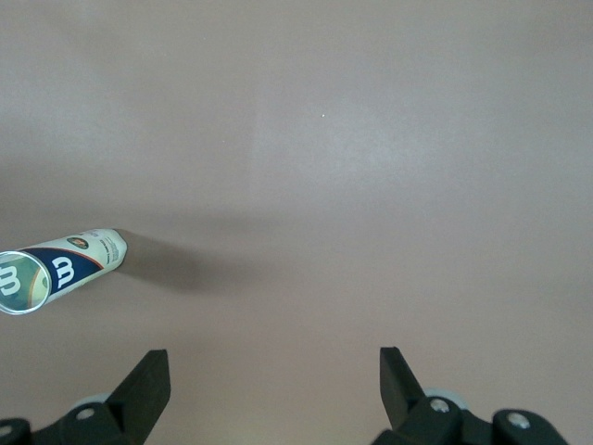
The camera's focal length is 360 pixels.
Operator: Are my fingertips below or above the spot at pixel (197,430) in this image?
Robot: above
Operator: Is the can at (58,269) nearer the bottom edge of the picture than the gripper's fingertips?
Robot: no
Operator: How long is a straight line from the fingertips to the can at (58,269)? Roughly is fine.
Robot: around 39 centimeters
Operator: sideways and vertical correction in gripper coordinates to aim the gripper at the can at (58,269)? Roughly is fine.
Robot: left: 28 centimeters, down: 3 centimeters
